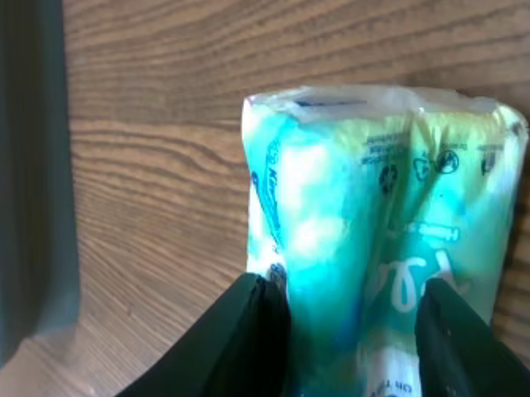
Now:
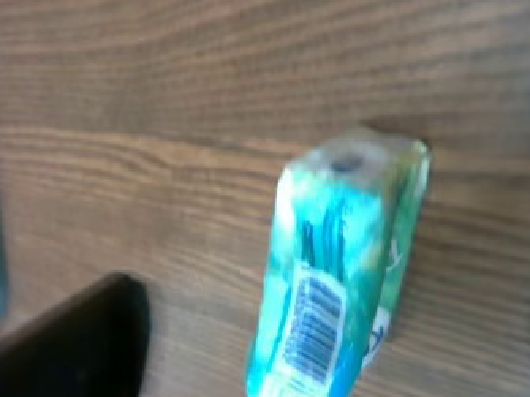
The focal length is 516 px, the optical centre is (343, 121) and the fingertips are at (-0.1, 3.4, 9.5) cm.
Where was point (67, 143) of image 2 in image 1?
[133, 138]
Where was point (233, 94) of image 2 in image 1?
[296, 67]
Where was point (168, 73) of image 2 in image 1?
[228, 50]
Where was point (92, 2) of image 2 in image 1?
out of view
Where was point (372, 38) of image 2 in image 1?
out of view
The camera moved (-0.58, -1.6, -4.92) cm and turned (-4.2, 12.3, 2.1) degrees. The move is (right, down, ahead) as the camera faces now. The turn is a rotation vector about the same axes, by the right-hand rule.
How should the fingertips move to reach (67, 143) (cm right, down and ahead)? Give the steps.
Same point in image 1: (133, 138)
Lens distortion: small
With the camera's turn undone = (133, 138) rotated by (4.2, -12.3, -2.1) degrees = (-11, 111)
Shift in x = -11 - 67 = -78 px
Pixels from centre = -11 - 343 = -354 px
Depth = (focal length * move right - pixels from centre * move ahead) / shift = (516 * (-0.58) - (-354) * (-4.92)) / (-78) = (-299.28 - 1741.68) / (-78) = -2040.96 / (-78) = 26.2 cm
Right of the camera = (x - centre x) * depth / focal length = (67 - 343) * 26.2 / 516 = -14.0 cm
Down from the camera = (y - centre y) * depth / focal length = (143 - 121) * 26.2 / 516 = 1.1 cm
Offset = (right, down, depth) - fingertips = (-14.0, 1.1, 26.2) - (-0.1, 3.4, 9.5) = (-13.9, -2.3, 16.7) cm
Between the fingers? no
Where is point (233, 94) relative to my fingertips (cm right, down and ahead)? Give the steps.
Same point in image 1: (296, 67)
Lens distortion: small
With the camera's turn undone = (296, 67) rotated by (4.2, -12.3, -2.1) degrees = (176, 29)
Shift in y = 29 - 94 = -65 px
Pixels from centre = 29 - 121 = -92 px
Depth = (focal length * move down - pixels from centre * move ahead) / shift = (516 * (-1.6) - (-92) * (-4.92)) / (-65) = (-825.6 - 452.64) / (-65) = -1278.24 / (-65) = 19.7 cm
Right of the camera = (x - centre x) * depth / focal length = (233 - 343) * 19.7 / 516 = -4.2 cm
Down from the camera = (y - centre y) * depth / focal length = (94 - 121) * 19.7 / 516 = -1.0 cm
Offset = (right, down, depth) - fingertips = (-4.2, -1.0, 19.7) - (-0.1, 3.4, 9.5) = (-4.1, -4.4, 10.2) cm
Between the fingers? no
